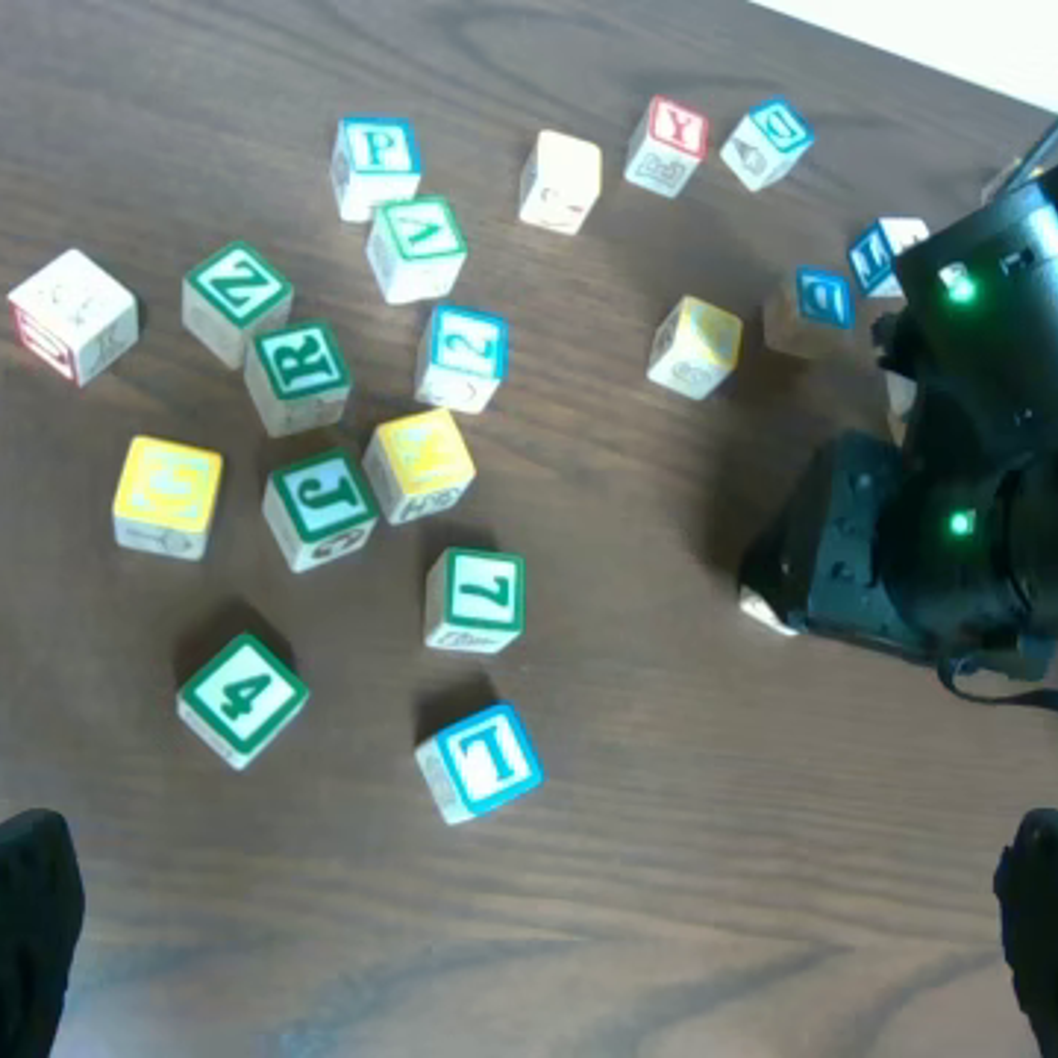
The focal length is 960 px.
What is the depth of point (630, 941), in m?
0.351
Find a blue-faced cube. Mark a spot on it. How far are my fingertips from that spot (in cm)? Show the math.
Where the fingertips would meet: at (523, 869), depth ~ 9.5 cm
Blue-faced cube: at (462, 351), depth ~ 38.1 cm
Ahead = object depth - fingertip depth = 38.1 - 9.5 = 28.6 cm
Right of the fingertips ~ -2.7 cm
Down from the fingertips ~ -10.5 cm
Total distance = sqrt(ahead**2 + right**2 + down**2) = sqrt(28.6**2 + (-2.7)**2 + (-10.5)**2) = 30.6 cm
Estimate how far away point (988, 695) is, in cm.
44.1
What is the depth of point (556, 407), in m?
0.424
